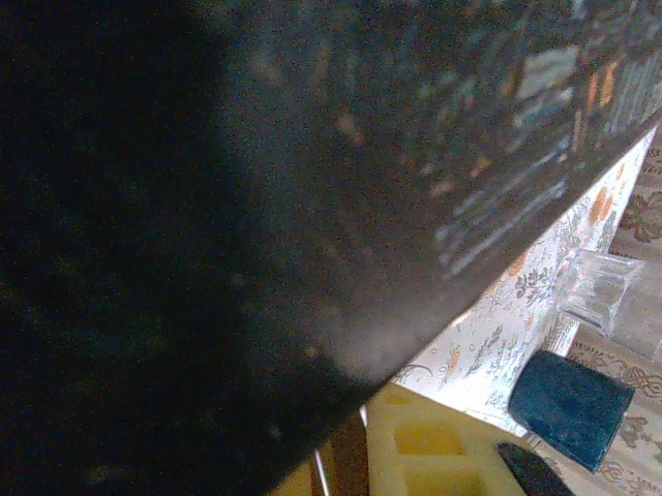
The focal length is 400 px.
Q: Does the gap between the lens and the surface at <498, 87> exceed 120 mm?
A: no
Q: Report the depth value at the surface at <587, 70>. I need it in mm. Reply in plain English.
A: Looks like 56 mm.
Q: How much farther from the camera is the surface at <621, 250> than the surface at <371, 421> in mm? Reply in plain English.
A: Looks like 473 mm.
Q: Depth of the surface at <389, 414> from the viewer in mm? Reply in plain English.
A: Around 71 mm.
